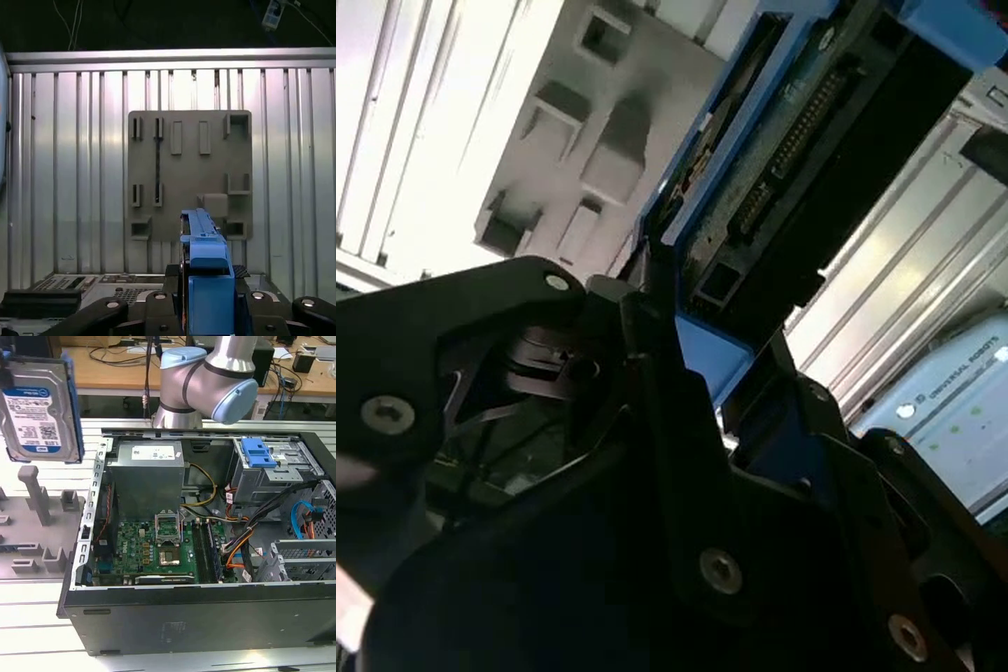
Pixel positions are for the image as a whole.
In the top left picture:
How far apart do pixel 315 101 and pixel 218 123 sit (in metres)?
0.175

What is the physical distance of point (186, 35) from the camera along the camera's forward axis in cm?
132.5

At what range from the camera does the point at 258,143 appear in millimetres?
467

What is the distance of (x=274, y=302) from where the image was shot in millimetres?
111

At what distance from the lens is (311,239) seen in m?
0.453

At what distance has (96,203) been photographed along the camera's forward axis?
1.577 ft

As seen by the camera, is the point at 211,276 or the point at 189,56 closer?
the point at 211,276

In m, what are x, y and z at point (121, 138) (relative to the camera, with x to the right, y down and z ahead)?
(-0.079, -0.051, 0.483)

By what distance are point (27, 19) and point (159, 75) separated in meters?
1.278

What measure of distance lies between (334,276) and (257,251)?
0.457 feet

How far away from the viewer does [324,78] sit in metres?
0.466

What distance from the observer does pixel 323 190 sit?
1.496 feet

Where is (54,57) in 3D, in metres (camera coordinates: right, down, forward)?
(-0.198, -0.194, 0.497)

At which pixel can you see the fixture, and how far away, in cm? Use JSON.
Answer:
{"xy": [187, 176], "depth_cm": 46.3}

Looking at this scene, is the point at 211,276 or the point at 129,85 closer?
the point at 211,276

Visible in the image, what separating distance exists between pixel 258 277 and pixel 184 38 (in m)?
1.191

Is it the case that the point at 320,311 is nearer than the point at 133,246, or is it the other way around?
the point at 320,311

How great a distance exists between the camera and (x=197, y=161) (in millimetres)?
462
